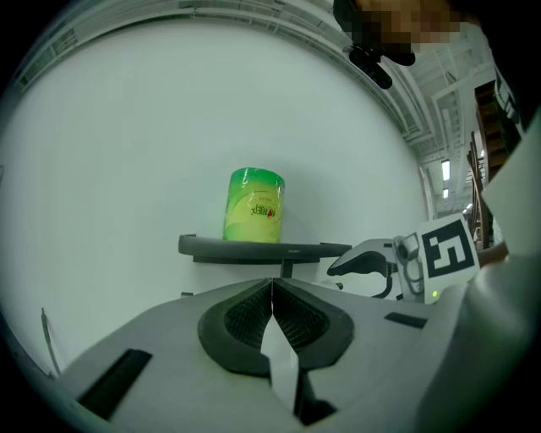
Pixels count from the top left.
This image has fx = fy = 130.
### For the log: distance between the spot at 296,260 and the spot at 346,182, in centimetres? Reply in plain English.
The distance from the spot at 296,260 to the spot at 346,182 is 29.6 cm.

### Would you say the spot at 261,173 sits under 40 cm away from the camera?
Yes.

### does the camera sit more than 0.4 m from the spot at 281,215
No.

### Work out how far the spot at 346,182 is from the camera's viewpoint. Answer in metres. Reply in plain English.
Seen from the camera, the spot at 346,182 lies at a depth of 0.371 m.

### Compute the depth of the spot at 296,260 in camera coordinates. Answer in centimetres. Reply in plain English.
The distance from the camera to the spot at 296,260 is 27.0 cm.

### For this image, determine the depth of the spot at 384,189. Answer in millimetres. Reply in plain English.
The spot at 384,189 appears at a camera distance of 492 mm.

